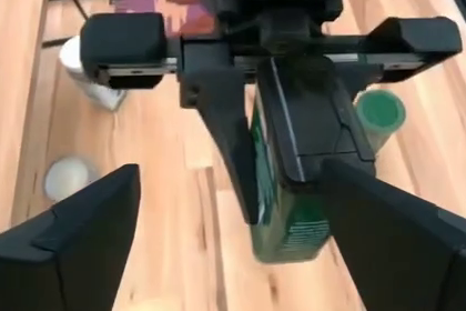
### Should you shift left or right to be lined up with the green tin at <293, 210>?
right

### From the tips of the fingers, how far forward along the approach axis is the green tin at <293, 210>? Report lengths in m. Number only.
0.006

### To aim at the green tin at <293, 210>, must I shift up or down in what my camera sees?
down

